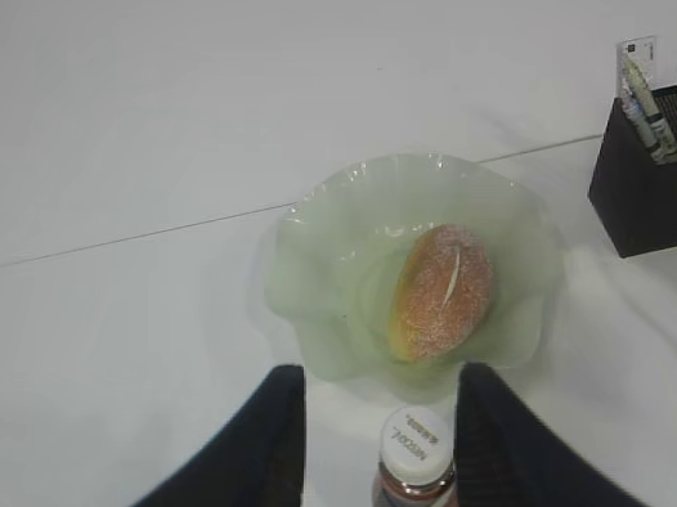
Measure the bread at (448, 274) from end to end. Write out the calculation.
Physical span: about 10.2 cm
Endpoints: (427, 358), (460, 227)
Apparent span = sqrt((460 - 427)^2 + (358 - 227)^2) = 135 px
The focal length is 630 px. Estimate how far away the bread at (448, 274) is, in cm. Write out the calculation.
Depth = focal length * physical span / apparent span = 630 * 10.2 / 135 = 47.6 cm
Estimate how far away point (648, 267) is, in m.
0.504
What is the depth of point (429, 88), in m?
0.660
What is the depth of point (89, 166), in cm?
64.5
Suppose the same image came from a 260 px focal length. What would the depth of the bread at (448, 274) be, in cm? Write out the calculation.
Depth = focal length * physical span / apparent span = 260 * 10.2 / 135 = 19.6 cm
